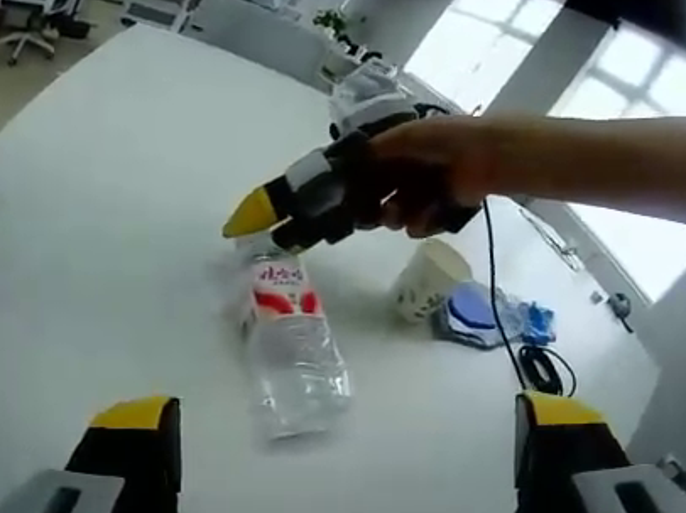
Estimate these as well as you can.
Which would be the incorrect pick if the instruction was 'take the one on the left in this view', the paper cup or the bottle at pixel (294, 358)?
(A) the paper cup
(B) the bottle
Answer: A
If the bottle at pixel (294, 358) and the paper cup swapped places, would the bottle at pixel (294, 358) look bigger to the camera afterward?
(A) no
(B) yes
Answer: A
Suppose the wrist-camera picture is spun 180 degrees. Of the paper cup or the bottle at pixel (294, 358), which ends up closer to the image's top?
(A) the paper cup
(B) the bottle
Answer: B
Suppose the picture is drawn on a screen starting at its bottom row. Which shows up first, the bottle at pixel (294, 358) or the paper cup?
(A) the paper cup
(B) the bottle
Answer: B
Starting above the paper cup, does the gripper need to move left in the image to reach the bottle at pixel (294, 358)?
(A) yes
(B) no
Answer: A
